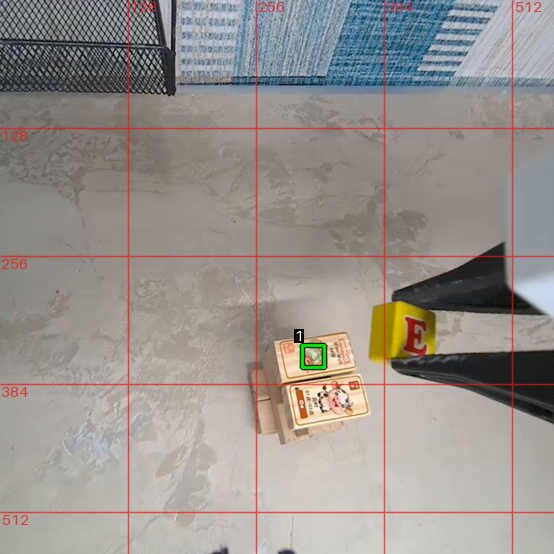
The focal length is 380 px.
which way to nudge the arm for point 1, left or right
Right.
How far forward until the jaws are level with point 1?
17.6 centimetres.
